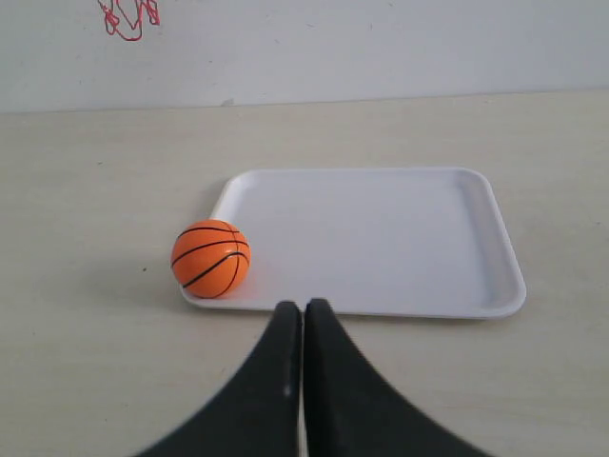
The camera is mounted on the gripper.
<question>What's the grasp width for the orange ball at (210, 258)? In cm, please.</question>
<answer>5.8 centimetres</answer>
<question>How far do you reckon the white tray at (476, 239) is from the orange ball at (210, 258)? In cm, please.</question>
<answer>About 21.8 centimetres apart.</answer>
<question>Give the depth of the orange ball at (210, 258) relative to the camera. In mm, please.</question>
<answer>Roughly 338 millimetres.</answer>
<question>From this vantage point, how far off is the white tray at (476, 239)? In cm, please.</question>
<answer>Maybe 39.2 centimetres.</answer>
